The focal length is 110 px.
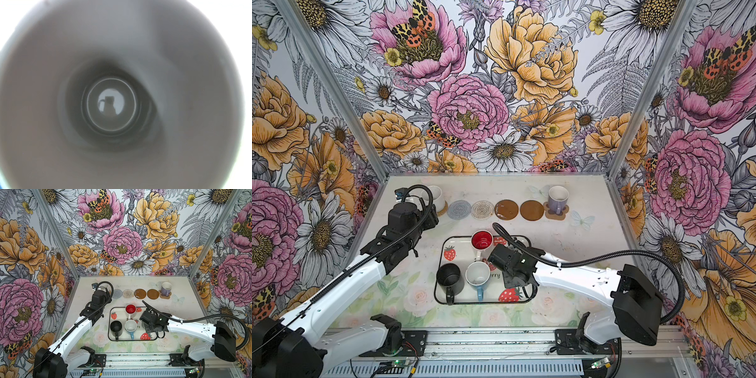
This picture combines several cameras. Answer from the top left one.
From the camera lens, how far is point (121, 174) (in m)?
0.07

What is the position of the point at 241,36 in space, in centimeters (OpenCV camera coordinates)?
(18.1, -8.6, 19.6)

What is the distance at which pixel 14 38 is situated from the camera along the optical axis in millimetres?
56

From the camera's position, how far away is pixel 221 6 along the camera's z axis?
18.8 centimetres

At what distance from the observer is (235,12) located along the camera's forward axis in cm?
19.2

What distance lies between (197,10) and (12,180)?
0.13 meters

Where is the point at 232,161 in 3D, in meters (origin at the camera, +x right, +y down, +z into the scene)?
(0.059, 0.035, 0.064)

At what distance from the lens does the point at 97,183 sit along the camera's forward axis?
0.08 meters

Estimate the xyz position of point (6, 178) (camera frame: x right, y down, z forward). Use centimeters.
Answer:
(-5.9, 3.9, 4.3)

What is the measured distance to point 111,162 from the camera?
78 mm

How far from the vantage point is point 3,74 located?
53mm

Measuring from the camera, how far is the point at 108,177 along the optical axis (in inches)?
2.53

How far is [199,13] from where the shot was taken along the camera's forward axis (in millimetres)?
65
